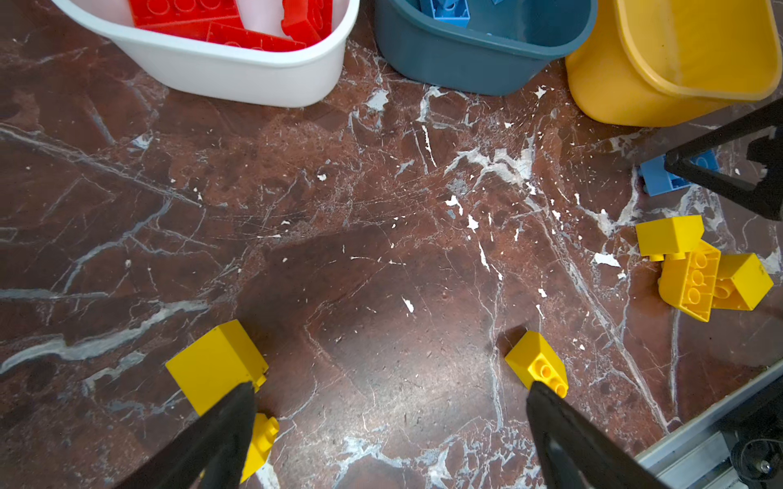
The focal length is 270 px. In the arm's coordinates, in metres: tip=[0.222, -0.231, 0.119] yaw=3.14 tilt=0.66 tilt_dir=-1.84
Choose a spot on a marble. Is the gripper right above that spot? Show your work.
Marble: pixel (403, 223)
Where the gripper would land: (357, 345)
Error right in the picture ≈ 0.036 m
Error up in the picture ≈ 0.086 m
Picture right, in the arm's axes = (cos(yaw), sin(yaw)) = (cos(3.14), sin(3.14)) = (-1.000, 0.002)
Picture up, in the arm's axes = (-sin(yaw), cos(yaw)) = (-0.002, -1.000)
Move = error right × picture right + error up × picture up = 0.036 × (-1.000, 0.002) + 0.086 × (-0.002, -1.000) = (-0.036, -0.086) m
Target = tip + move = (0.222, -0.231) + (-0.036, -0.086) = (0.186, -0.317) m
Length of the move = √((-0.036)² + (-0.086)²) = 0.093 m
Lined up (within 0.02 m)? 0.093 ≥ 0.02, so no
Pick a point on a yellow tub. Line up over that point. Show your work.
Yellow tub: pixel (673, 60)
Where the gripper would land: (357, 345)
Error right in the picture ≈ 0.329 m
Error up in the picture ≈ 0.260 m
Picture right, in the arm's axes = (cos(yaw), sin(yaw)) = (cos(3.14), sin(3.14)) = (-1.000, 0.002)
Picture up, in the arm's axes = (-sin(yaw), cos(yaw)) = (-0.002, -1.000)
Move = error right × picture right + error up × picture up = 0.329 × (-1.000, 0.002) + 0.260 × (-0.002, -1.000) = (-0.330, -0.259) m
Target = tip + move = (0.222, -0.231) + (-0.330, -0.259) = (-0.108, -0.490) m
Length of the move = √((-0.330)² + (-0.259)²) = 0.420 m
Already lined up (within 0.02 m)? 0.420 ≥ 0.02, so no
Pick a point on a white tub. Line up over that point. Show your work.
White tub: pixel (205, 68)
Where the gripper would land: (357, 345)
Error right in the picture ≈ -0.093 m
Error up in the picture ≈ 0.156 m
Picture right, in the arm's axes = (cos(yaw), sin(yaw)) = (cos(3.14), sin(3.14)) = (-1.000, 0.002)
Picture up, in the arm's axes = (-sin(yaw), cos(yaw)) = (-0.002, -1.000)
Move = error right × picture right + error up × picture up = -0.093 × (-1.000, 0.002) + 0.156 × (-0.002, -1.000) = (0.093, -0.156) m
Target = tip + move = (0.222, -0.231) + (0.093, -0.156) = (0.315, -0.387) m
Length of the move = √(0.093² + (-0.156)²) = 0.182 m
Already lined up (within 0.02 m)? 0.182 ≥ 0.02, so no
